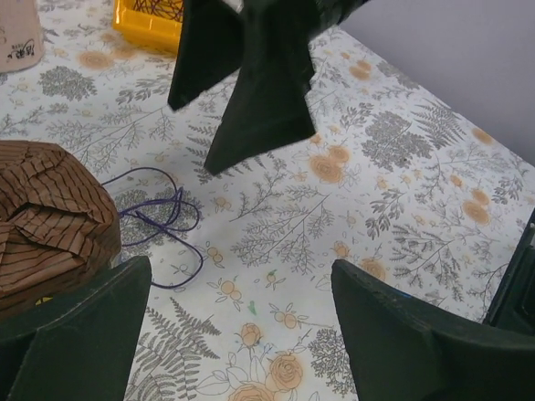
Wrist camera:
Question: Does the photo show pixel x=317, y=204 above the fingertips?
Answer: Yes.

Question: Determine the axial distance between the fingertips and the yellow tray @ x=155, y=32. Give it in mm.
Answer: Around 393 mm to go.

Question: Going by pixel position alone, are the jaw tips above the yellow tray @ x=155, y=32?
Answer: No.

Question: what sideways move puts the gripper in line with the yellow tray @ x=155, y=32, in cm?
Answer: 11.2 cm left, roughly.

